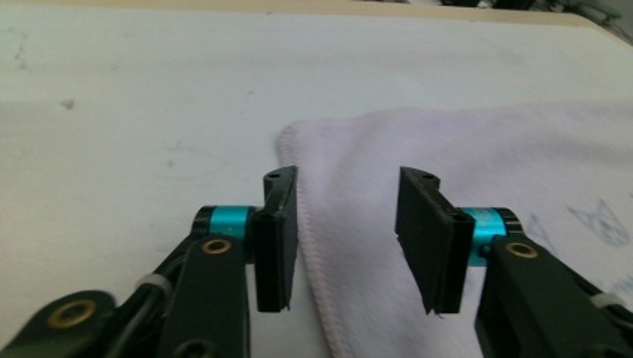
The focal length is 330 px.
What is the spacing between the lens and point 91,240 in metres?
0.111

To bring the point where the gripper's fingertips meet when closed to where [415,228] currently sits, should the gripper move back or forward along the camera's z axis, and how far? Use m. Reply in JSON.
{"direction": "back", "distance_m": 0.027}

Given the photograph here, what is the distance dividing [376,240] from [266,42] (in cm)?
15.2

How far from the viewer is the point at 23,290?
0.098 metres

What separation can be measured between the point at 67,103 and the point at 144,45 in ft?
0.194

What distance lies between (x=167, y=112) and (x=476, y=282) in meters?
0.154

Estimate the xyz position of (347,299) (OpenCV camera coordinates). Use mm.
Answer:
(11, 43, 117)

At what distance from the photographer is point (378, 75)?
0.216 metres

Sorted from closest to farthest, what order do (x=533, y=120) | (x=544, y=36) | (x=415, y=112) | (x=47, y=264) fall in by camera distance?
(x=47, y=264) → (x=415, y=112) → (x=533, y=120) → (x=544, y=36)

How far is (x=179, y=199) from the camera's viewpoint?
129 mm

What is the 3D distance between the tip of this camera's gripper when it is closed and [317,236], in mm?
25

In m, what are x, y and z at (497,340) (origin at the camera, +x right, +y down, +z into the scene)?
(0.038, 0.034, 0.067)

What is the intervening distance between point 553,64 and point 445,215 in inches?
11.84

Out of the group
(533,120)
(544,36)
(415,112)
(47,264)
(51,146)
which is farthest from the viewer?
(544,36)

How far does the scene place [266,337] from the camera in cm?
10.4

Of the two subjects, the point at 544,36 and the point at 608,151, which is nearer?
the point at 608,151

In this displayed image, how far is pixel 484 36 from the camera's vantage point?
0.294 m

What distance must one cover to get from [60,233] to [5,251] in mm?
15

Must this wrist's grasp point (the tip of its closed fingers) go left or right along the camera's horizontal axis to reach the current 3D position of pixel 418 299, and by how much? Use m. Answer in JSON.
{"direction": "right", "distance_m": 0.029}

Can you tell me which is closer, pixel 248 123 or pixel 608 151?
pixel 248 123

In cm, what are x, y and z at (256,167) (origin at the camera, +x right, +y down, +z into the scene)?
(-2.7, -0.5, 14.6)

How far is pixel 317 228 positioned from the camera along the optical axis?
0.435ft

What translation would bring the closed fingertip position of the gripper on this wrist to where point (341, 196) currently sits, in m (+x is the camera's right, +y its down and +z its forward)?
(0.001, 0.000, 0.032)

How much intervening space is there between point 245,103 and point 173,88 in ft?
0.123

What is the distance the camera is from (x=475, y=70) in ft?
0.812

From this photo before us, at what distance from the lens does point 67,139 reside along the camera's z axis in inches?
5.32
